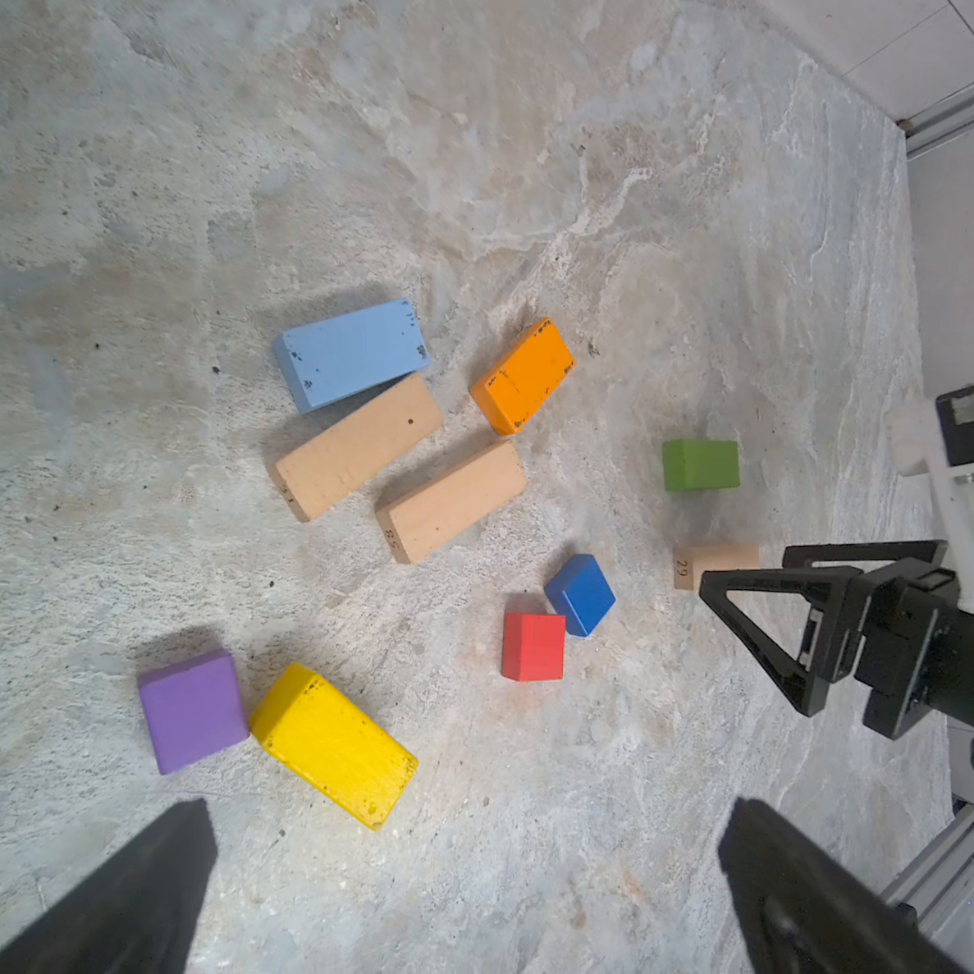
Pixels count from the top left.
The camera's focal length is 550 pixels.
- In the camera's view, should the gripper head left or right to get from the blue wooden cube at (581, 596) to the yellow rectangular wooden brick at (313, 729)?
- left
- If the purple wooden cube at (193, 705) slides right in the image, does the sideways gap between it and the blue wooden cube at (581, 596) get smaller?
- yes
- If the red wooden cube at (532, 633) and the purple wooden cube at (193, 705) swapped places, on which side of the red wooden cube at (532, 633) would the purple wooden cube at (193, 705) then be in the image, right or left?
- right
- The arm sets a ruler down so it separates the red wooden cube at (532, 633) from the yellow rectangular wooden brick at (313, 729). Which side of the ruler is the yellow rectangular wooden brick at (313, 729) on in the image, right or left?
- left
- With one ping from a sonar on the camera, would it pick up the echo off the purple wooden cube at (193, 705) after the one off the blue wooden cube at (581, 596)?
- no
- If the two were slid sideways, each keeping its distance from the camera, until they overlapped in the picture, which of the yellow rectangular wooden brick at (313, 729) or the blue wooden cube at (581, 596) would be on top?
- the yellow rectangular wooden brick
